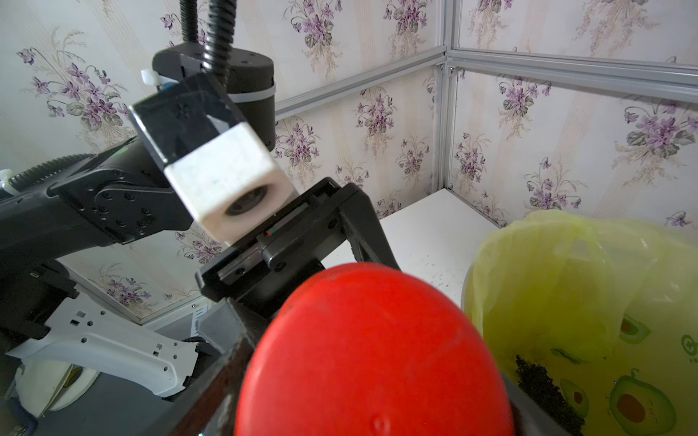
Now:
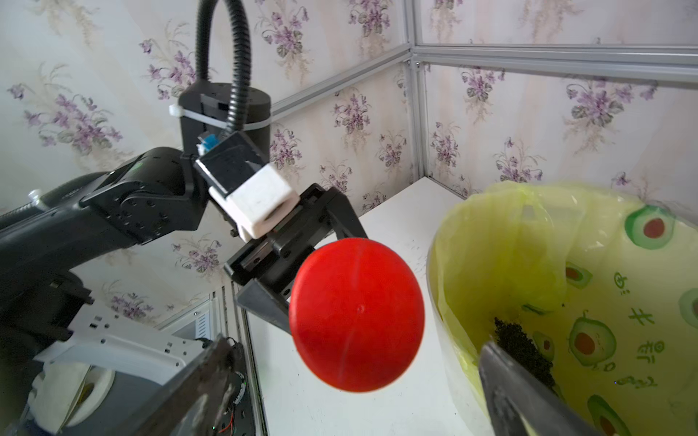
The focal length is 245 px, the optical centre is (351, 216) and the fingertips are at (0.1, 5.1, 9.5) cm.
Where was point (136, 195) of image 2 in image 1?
[113, 187]
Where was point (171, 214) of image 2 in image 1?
[156, 211]
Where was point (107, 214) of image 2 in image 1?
[81, 206]
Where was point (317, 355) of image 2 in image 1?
out of view
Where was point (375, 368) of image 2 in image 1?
out of view
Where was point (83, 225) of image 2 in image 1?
[52, 217]
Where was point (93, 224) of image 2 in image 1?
[64, 216]
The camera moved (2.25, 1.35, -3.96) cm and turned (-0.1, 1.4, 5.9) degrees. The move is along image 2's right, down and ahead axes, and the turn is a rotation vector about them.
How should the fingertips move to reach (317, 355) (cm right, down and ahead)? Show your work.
Match in image 1: out of view, so can't triangulate
Estimated depth ≈ 10.7 cm
Right of the camera ≈ -1.5 cm
Down from the camera ≈ 5.6 cm
From the fingertips = (right, down, depth) - fingertips = (-1.5, 5.6, 10.7) - (0.1, 5.1, 9.5) = (-1.6, 0.5, 1.2) cm
If I closed now, would that point be between the fingertips? maybe
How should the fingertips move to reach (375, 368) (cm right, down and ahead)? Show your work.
Match in image 1: out of view, so can't triangulate
Estimated depth ≈ 10.7 cm
Right of the camera ≈ 1.1 cm
Down from the camera ≈ 6.2 cm
From the fingertips = (right, down, depth) - fingertips = (1.1, 6.2, 10.7) - (0.1, 5.1, 9.5) = (1.0, 1.1, 1.2) cm
If I closed now, would that point be between the fingertips? maybe
